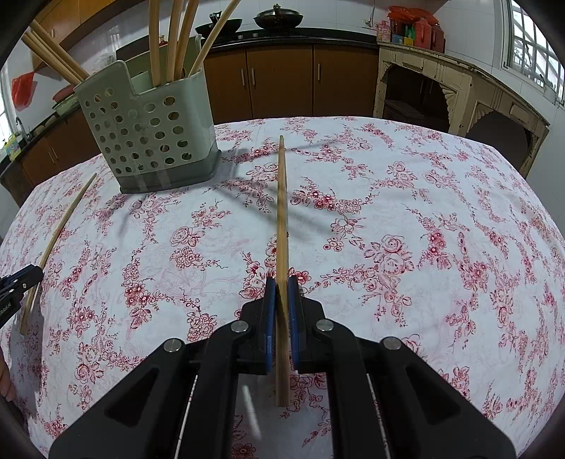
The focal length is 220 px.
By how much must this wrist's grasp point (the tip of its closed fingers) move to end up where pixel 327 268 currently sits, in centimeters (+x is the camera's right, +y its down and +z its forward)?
(2.8, -1.1, 0.9)

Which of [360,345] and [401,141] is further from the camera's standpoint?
[401,141]

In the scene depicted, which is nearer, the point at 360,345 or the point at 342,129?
the point at 360,345

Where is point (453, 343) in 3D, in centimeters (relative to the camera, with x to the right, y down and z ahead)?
(11.2, 7.5, 9.4)

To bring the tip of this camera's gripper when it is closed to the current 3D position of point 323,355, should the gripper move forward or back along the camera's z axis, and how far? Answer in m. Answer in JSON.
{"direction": "back", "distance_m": 0.061}

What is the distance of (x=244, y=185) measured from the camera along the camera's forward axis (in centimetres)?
19.8

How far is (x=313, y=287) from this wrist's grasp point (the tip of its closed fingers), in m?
0.02

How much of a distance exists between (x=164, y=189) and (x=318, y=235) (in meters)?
0.16

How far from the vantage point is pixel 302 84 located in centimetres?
108.8

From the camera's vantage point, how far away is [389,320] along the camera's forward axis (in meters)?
0.11

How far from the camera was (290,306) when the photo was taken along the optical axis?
0.10 m

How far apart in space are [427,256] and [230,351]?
150 mm

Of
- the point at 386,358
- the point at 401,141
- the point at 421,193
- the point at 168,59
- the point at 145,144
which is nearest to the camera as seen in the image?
the point at 386,358

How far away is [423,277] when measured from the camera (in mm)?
129

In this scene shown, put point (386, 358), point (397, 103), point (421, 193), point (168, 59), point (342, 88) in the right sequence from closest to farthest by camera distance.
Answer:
point (386, 358) < point (168, 59) < point (421, 193) < point (397, 103) < point (342, 88)

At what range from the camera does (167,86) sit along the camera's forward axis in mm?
127

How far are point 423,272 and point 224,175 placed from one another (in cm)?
19.7

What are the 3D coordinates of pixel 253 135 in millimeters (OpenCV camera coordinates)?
(-39, -123, 266)

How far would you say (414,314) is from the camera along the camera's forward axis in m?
0.11

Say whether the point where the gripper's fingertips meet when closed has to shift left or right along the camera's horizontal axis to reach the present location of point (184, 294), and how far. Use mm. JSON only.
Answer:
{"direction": "left", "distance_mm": 65}

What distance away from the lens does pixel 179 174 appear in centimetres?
19.6

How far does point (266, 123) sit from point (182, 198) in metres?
0.18

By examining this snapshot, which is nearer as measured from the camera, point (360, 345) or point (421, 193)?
point (360, 345)

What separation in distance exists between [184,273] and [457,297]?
0.20 m

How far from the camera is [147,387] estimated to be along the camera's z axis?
4.7 centimetres

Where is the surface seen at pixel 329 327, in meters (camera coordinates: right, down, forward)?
(0.019, 0.038, 0.078)

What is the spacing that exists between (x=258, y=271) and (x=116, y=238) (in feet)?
0.47
